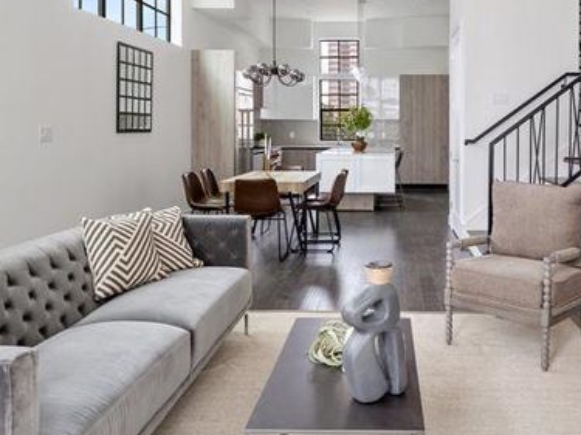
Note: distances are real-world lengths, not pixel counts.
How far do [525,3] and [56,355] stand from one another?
496 centimetres

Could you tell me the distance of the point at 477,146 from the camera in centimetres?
545

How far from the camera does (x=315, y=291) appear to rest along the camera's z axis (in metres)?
4.67

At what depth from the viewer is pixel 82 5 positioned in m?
5.68

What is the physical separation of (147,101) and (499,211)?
455cm

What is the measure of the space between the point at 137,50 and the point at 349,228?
10.9 feet

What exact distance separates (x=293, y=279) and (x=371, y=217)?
342 cm

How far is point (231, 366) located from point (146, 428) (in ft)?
3.31

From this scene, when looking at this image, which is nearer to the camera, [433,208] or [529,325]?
[529,325]

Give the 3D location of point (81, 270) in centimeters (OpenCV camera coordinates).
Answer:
(-98, 23, 309)

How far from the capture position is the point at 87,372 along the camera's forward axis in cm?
215

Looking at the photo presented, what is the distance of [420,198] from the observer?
9.93m

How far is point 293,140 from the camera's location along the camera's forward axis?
40.5 feet

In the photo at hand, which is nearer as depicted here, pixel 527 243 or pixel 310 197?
pixel 527 243

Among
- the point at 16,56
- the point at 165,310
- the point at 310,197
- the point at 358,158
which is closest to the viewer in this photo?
the point at 165,310

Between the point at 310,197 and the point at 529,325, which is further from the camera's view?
the point at 310,197

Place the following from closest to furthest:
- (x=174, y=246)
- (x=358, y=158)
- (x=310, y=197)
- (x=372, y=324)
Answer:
(x=372, y=324) < (x=174, y=246) < (x=310, y=197) < (x=358, y=158)

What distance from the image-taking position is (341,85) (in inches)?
472

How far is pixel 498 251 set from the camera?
3.65 metres

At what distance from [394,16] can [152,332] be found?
9919 millimetres

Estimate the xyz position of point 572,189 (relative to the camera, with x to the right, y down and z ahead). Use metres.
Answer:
(1.75, -0.17, 3.28)

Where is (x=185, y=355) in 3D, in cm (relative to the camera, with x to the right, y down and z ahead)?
(-40, 55, 261)

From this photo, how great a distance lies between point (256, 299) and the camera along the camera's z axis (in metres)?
4.52
